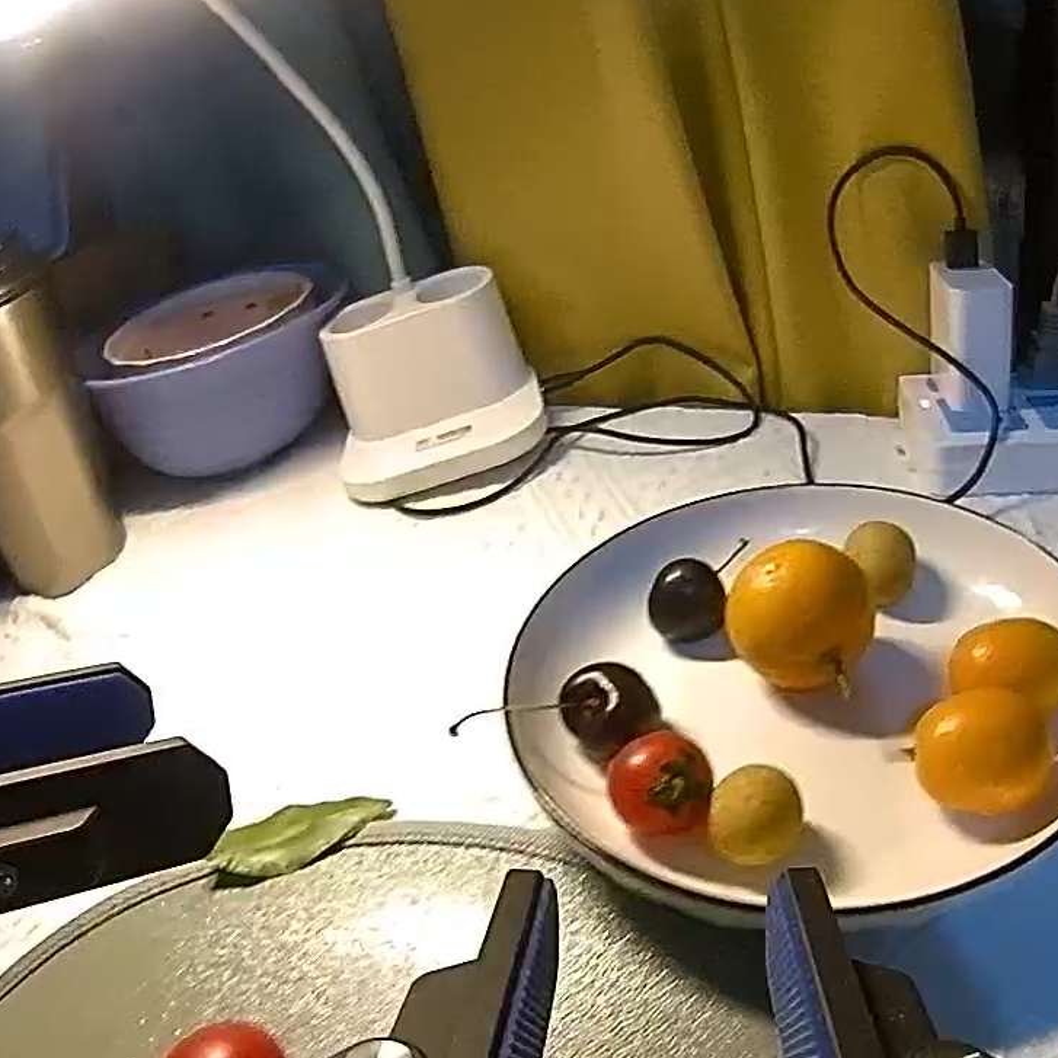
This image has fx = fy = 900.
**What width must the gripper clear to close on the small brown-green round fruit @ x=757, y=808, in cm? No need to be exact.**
2 centimetres

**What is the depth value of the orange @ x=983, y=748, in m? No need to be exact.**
0.21 metres

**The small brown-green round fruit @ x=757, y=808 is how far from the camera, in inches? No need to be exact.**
8 inches

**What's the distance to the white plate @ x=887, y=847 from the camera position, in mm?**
223 millimetres

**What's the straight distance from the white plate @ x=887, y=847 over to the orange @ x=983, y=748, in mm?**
36 millimetres

